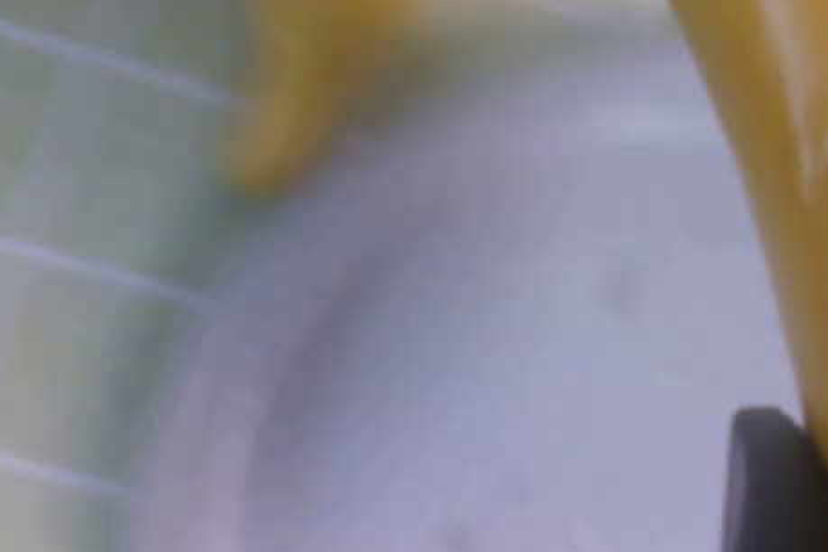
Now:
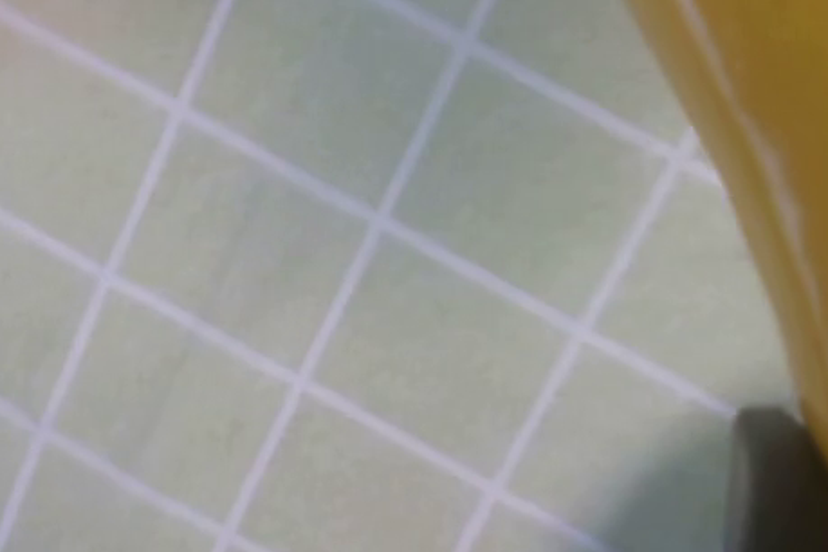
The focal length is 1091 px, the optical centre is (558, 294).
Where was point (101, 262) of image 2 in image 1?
out of view
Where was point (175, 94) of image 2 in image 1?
out of view
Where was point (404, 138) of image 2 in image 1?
out of view
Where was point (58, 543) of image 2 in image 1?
out of view
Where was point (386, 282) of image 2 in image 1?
out of view
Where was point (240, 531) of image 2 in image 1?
out of view
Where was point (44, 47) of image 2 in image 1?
out of view
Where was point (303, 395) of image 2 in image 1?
out of view
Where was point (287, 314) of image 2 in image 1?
out of view
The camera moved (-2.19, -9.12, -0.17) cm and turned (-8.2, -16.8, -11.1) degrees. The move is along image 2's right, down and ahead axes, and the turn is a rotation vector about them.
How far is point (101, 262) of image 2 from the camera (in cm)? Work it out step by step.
In image 1: out of view, so can't triangulate
Depth ≈ 23.3 cm
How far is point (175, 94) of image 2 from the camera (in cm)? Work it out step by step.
In image 1: out of view, so can't triangulate
Depth ≈ 22.0 cm
